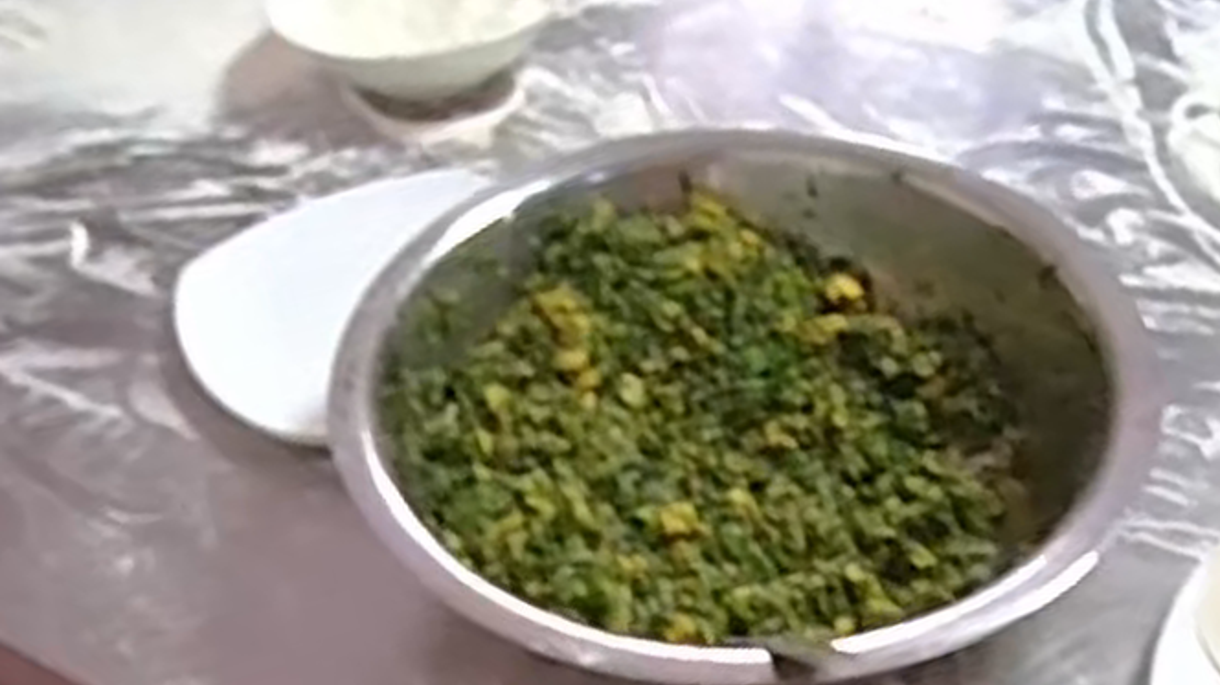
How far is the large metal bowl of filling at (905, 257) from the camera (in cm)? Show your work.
Opposite edges: (325, 410), (1160, 410)
True span ≈ 31.3 cm
Span in the image = 1160 - 325 = 835 px
Focal length ≈ 1420 px
Distance = focal length × true span / span in the image = 1420 × 31.3 / 835 = 53.2 cm
